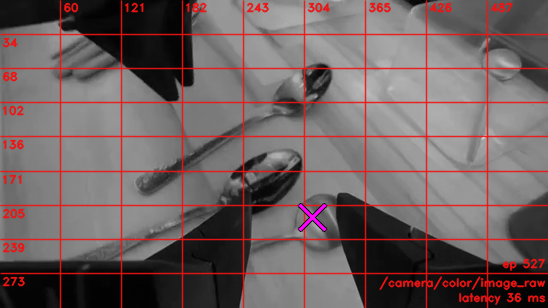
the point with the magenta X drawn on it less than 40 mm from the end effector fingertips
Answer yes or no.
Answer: No.
